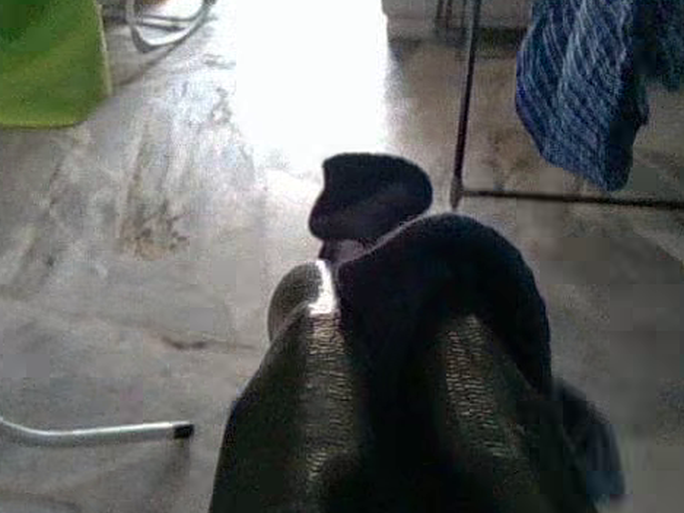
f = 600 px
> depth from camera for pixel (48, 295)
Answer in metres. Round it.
roughly 1.07 metres
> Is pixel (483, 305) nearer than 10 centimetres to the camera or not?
yes
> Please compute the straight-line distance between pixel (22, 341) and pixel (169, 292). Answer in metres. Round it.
roughly 0.25 metres
